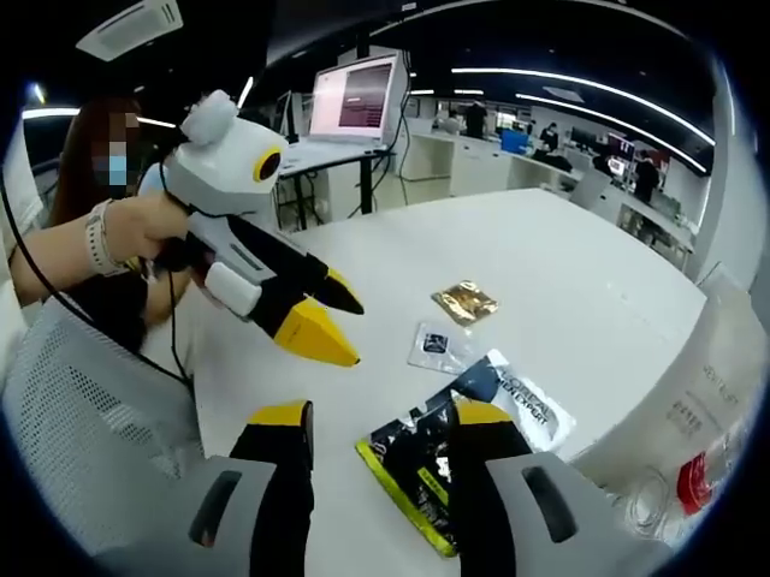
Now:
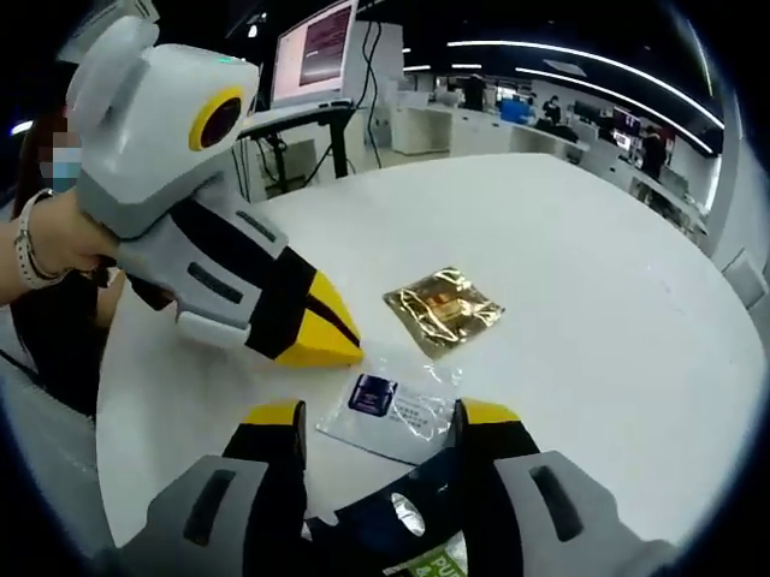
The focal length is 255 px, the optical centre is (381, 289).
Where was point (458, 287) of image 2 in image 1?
[473, 292]
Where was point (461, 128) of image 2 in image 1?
[462, 156]
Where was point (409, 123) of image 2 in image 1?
[413, 150]
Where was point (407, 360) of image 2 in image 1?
[449, 327]
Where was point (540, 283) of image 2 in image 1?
[522, 291]
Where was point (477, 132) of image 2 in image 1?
[477, 161]
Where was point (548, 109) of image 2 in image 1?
[545, 138]
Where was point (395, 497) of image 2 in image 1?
[454, 391]
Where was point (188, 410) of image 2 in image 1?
[310, 363]
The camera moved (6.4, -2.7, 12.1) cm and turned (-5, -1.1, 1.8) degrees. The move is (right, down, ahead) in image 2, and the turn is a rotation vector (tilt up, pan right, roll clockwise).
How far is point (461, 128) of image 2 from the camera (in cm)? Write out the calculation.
Same point in image 1: (462, 156)
Lens distortion: too large to triangulate
Depth ≈ 216.0 cm
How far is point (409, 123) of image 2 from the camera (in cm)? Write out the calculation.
Same point in image 1: (413, 150)
Lens distortion: too large to triangulate
Depth ≈ 282.0 cm
